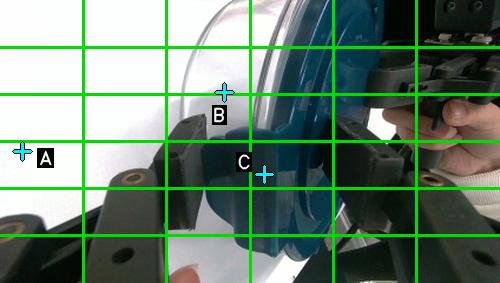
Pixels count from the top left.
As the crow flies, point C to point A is 11 cm.
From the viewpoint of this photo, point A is 12 cm away.
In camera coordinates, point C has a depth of 9 cm.
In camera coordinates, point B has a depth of 12 cm.
